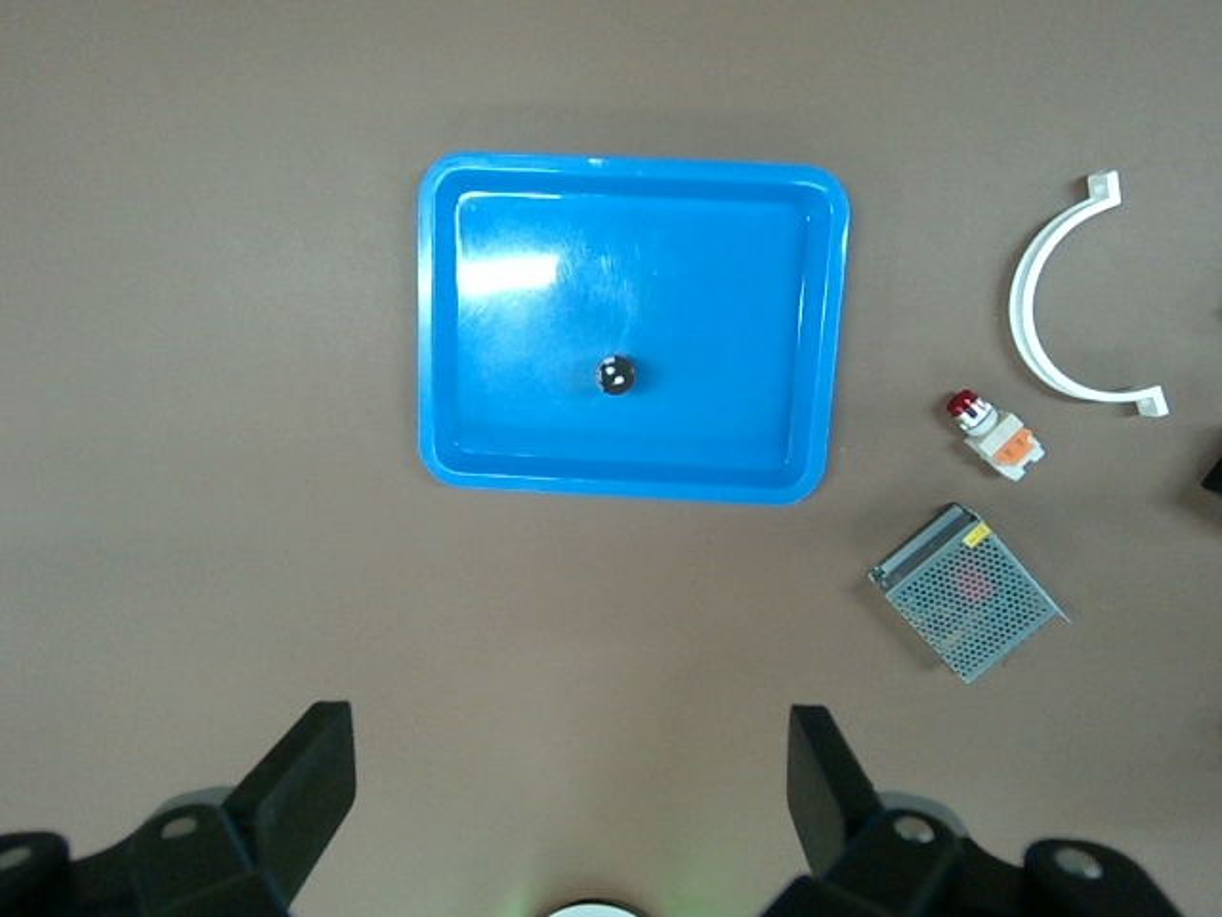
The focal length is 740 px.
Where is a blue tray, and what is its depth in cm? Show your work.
Location: (697, 272)
Endpoints: (420, 320), (836, 336)
Apparent size = sqrt((836 - 420)^2 + (336 - 320)^2) = 416 px
Physical size ≈ 33.1 cm
Depth = focal length * physical size / apparent size = 740 * 33.1 / 416 = 58.9 cm
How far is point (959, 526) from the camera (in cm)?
60.8
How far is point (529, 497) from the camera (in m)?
0.645
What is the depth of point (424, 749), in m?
0.697
